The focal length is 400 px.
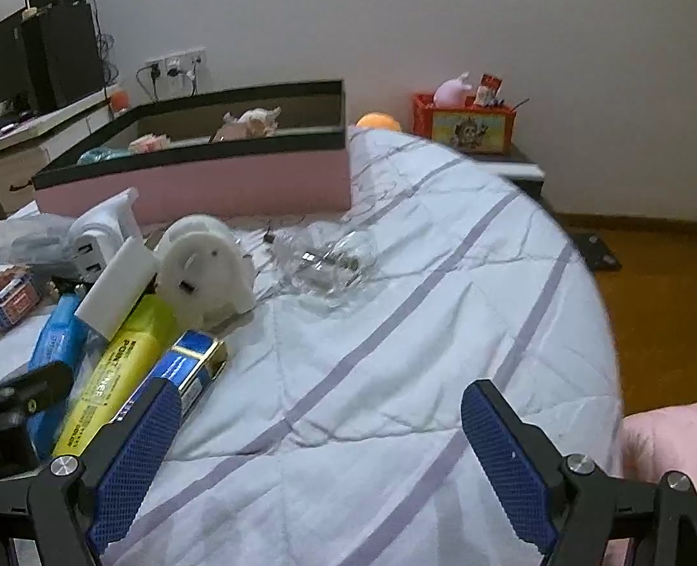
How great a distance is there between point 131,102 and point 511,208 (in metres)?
1.52

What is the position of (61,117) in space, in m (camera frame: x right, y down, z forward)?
(-0.863, -0.507, 0.898)

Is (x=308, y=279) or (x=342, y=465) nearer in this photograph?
(x=342, y=465)

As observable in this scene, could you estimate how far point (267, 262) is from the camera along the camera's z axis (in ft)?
0.77

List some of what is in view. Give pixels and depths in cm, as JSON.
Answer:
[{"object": "white round toy", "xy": [211, 275], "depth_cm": 18.0}]

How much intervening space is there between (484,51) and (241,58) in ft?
2.89

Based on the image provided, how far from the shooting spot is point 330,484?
0.12 meters

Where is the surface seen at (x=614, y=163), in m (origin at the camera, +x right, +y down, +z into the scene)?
(1.213, -0.529, 1.445)

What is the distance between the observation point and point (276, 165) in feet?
0.87

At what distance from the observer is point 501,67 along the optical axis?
124.1 centimetres

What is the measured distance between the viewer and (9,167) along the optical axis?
853 mm

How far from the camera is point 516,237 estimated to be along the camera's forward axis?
245 mm

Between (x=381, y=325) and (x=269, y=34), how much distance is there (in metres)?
1.35

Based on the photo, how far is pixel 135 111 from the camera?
0.43m

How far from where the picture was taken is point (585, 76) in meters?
1.23

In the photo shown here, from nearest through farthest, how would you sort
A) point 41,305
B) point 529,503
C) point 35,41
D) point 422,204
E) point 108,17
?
point 529,503 → point 41,305 → point 422,204 → point 35,41 → point 108,17

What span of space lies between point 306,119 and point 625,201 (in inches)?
70.34

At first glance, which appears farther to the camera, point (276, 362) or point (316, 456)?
point (276, 362)
